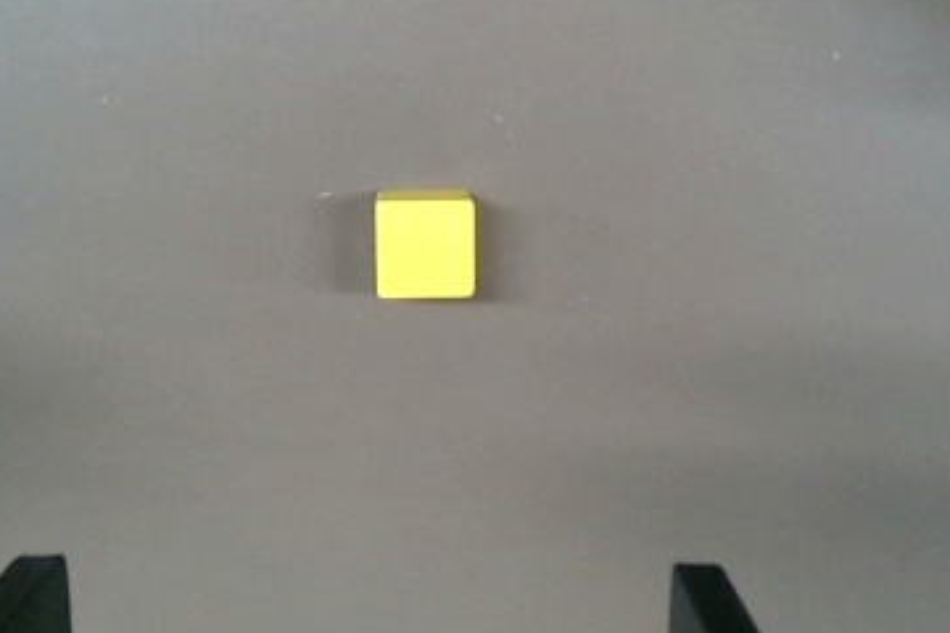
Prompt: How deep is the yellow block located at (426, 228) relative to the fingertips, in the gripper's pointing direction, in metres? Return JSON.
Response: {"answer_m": 0.349}

